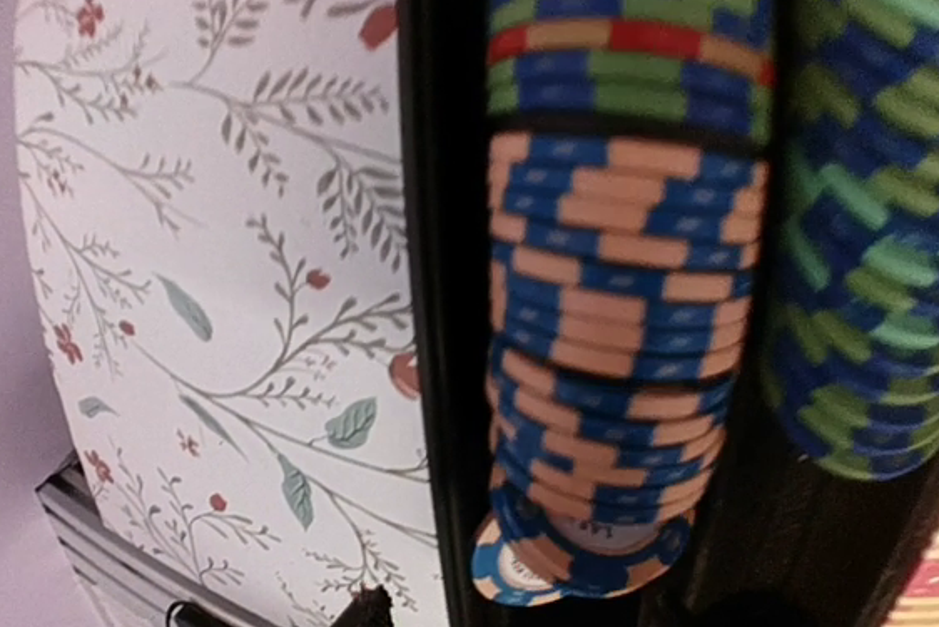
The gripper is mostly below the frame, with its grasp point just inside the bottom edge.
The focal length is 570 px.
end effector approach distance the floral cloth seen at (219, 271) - 2.7 inches.
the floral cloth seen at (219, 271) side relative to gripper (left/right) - Left.
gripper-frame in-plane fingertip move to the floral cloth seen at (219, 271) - Left by 3.2 inches and up by 1.6 inches.
